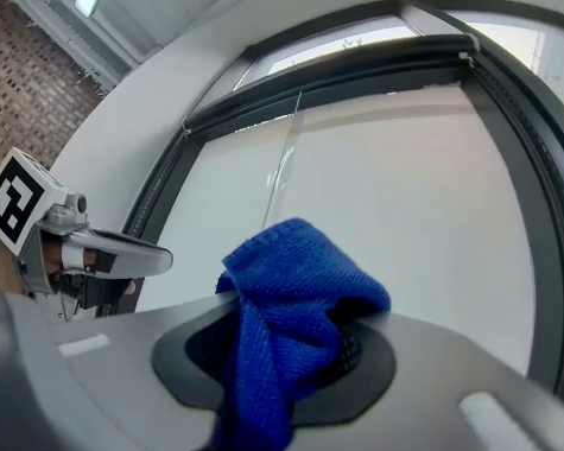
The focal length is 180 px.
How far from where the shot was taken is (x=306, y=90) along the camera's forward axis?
33.1 cm

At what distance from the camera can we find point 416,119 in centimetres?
25.5

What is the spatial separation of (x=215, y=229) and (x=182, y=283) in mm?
143

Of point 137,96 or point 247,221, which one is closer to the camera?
point 247,221

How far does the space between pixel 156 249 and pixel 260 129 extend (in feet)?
1.391

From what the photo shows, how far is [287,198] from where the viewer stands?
1.053 ft

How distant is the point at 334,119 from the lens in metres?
0.348

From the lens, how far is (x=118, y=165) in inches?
16.65

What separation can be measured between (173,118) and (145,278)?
589mm

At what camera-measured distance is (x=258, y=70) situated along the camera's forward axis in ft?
2.931

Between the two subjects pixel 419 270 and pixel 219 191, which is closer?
pixel 419 270

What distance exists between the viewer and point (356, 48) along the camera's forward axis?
24.8 cm

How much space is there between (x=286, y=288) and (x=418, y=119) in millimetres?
382

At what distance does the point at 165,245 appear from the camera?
1.488 feet

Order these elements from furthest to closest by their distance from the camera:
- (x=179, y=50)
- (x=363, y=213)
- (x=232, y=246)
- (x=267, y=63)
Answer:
(x=267, y=63) → (x=179, y=50) → (x=232, y=246) → (x=363, y=213)

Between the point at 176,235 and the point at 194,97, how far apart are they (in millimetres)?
619

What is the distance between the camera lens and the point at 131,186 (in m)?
0.468

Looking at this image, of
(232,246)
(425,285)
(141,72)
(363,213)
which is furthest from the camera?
(141,72)

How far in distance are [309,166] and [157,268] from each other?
29.2cm

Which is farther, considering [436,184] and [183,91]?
[183,91]

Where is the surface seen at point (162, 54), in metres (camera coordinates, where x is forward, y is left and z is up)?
(0.438, 0.481, 0.670)

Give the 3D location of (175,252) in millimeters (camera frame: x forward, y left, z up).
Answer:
(418, 271, -73)

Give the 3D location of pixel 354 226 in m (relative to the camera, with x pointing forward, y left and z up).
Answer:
(0.248, -0.104, -0.002)
